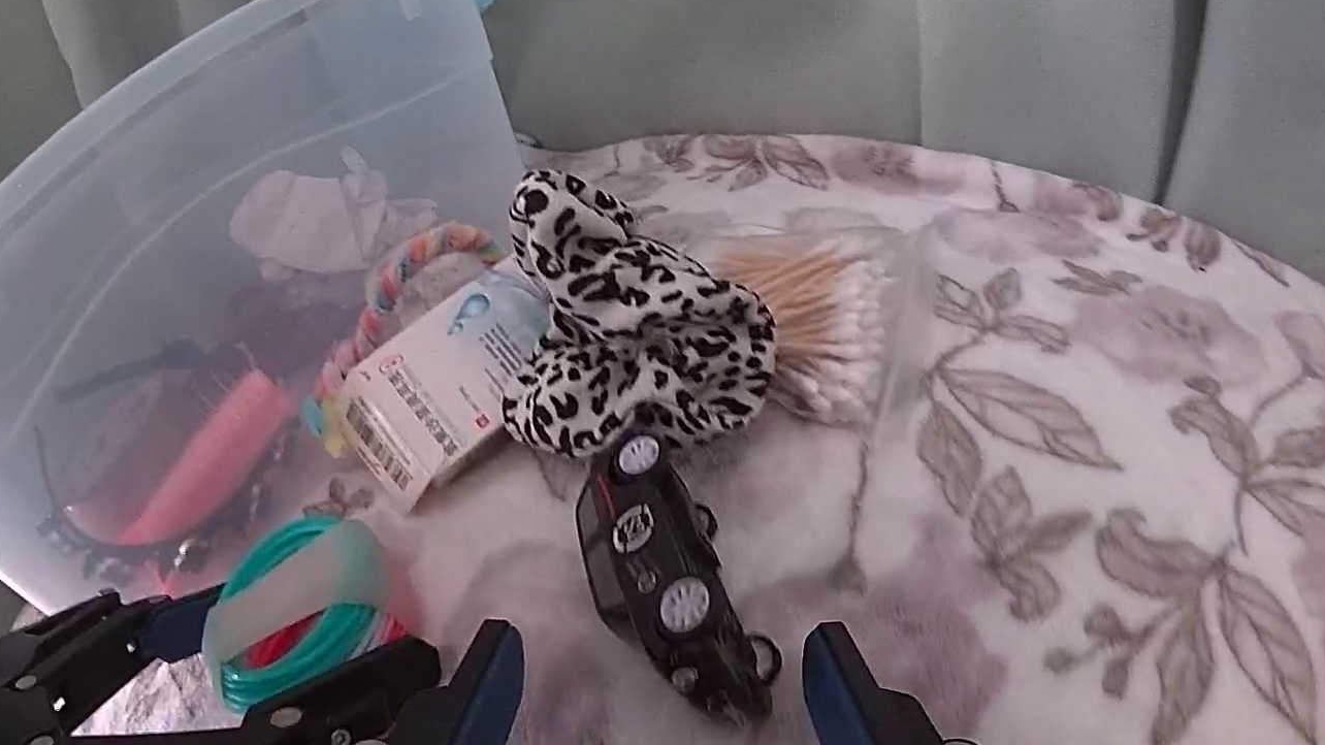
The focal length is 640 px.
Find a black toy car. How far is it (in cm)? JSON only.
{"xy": [647, 541], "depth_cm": 12.8}
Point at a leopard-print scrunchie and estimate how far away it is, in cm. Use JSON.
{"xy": [647, 341], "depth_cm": 15.0}
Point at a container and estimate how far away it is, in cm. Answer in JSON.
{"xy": [126, 243], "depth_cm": 12.8}
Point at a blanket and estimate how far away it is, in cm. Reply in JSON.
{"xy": [1152, 513], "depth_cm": 12.6}
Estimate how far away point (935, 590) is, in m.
0.133
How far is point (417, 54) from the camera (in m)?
0.174
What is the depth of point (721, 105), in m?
0.297
